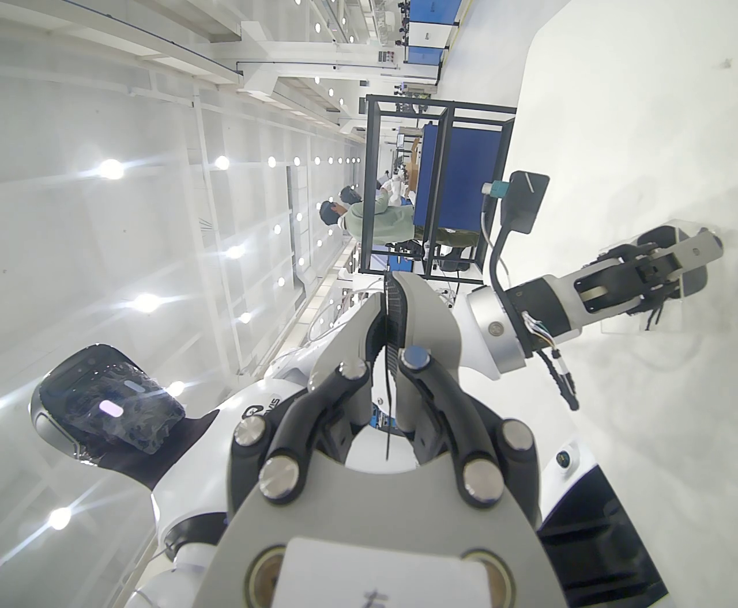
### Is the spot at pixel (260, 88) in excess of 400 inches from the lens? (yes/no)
No.

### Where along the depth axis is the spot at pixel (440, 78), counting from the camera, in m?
The spot at pixel (440, 78) sits about 5.511 metres away.

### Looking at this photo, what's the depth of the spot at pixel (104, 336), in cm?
280.6 centimetres from the camera.

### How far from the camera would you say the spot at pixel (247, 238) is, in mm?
The camera is 4891 millimetres from the spot at pixel (247, 238).

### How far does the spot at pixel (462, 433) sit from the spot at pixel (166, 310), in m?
About 4.434 metres, straight-line.

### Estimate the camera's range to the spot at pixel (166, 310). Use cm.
350.9 centimetres, roughly.

